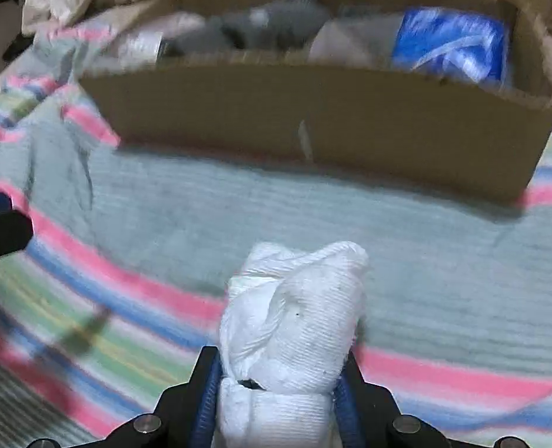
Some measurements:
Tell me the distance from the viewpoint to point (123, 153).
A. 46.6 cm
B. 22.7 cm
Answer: B. 22.7 cm
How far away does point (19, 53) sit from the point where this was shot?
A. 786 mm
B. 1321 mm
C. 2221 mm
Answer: B. 1321 mm
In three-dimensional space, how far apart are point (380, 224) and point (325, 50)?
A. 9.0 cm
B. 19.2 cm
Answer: A. 9.0 cm
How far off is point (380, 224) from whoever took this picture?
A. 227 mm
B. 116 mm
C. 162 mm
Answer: C. 162 mm
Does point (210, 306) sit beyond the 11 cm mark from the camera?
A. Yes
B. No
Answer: A. Yes
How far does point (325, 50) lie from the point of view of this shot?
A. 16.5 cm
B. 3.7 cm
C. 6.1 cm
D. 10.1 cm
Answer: A. 16.5 cm
